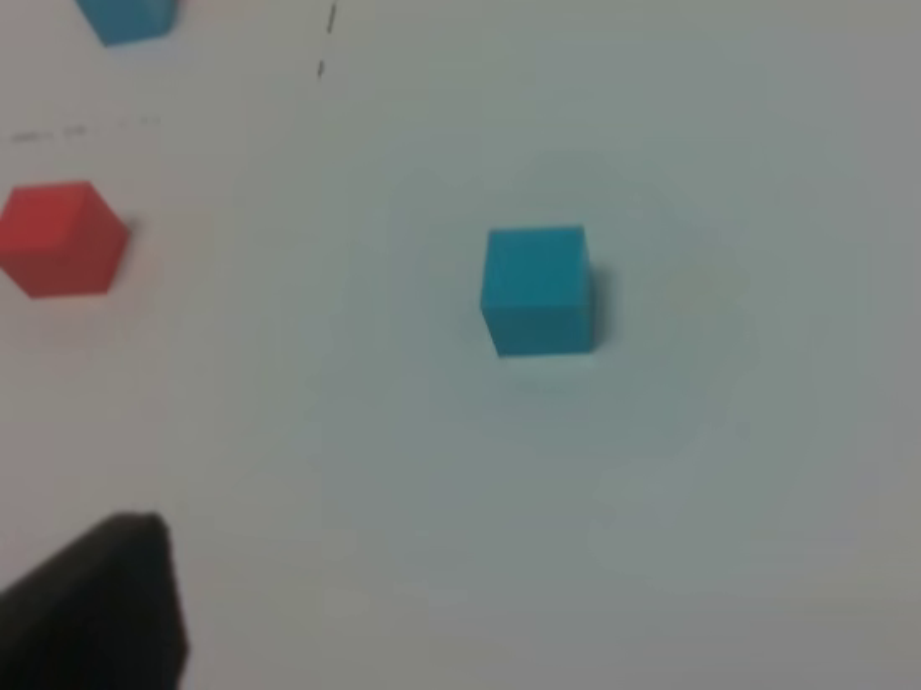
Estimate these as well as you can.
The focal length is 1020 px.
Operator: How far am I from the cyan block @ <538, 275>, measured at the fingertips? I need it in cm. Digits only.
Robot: 29.0
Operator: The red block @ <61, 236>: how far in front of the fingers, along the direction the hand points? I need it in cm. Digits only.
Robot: 35.1
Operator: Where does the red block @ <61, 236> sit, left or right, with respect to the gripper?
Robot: left
